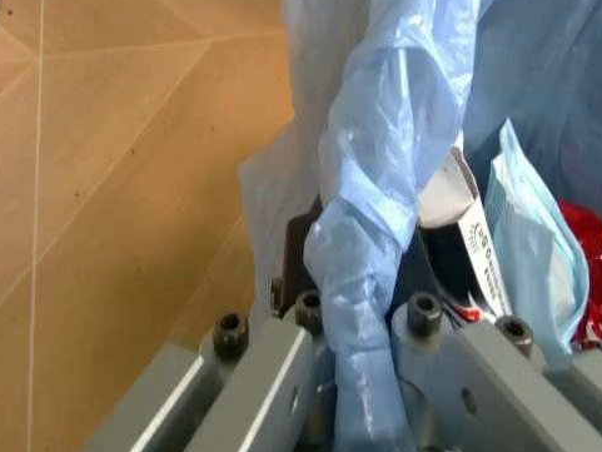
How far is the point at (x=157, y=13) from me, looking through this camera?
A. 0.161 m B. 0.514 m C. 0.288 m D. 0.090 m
B
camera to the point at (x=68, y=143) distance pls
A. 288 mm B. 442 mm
B
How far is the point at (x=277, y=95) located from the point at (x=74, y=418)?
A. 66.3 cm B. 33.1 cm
B
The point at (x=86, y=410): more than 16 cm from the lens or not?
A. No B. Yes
B
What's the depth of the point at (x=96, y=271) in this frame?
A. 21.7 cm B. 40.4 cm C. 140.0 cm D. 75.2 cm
B
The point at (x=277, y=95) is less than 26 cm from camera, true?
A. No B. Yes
A
